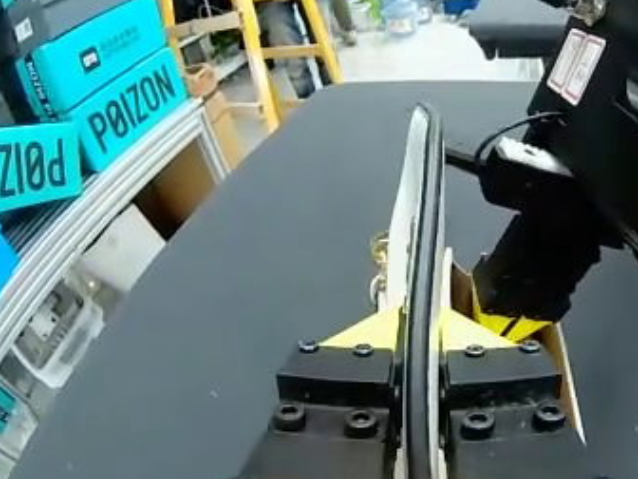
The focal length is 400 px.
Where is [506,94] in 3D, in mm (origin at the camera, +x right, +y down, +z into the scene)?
(308, -240, 586)

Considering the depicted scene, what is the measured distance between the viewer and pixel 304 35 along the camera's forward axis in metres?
2.057

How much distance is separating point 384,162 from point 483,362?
473 millimetres

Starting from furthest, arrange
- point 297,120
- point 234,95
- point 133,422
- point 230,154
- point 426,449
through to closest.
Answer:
1. point 234,95
2. point 230,154
3. point 297,120
4. point 133,422
5. point 426,449

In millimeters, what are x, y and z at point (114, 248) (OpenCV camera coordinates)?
(-653, 54, 1163)

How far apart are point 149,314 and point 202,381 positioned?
13.0 cm

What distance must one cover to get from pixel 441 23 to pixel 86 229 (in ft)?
13.459

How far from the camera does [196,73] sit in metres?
1.063

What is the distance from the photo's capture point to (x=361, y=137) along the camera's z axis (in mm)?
602

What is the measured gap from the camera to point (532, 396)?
75mm

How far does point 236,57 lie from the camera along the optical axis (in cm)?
407.5

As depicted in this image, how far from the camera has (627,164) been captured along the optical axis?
0.085 meters

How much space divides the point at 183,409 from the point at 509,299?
0.309 m

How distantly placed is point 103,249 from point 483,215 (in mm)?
1129

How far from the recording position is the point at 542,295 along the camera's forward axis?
0.172 m

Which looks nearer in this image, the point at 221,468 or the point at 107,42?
the point at 221,468

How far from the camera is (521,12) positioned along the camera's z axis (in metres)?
0.912

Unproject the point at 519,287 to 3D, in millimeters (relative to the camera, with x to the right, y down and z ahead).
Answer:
(92, 26, 172)

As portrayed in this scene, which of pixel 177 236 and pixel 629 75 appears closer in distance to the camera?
pixel 629 75

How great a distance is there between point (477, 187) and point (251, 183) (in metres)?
0.323

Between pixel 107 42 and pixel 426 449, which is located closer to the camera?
pixel 426 449

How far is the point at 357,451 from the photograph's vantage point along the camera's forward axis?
0.070m

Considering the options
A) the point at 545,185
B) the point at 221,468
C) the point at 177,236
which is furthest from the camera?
the point at 177,236
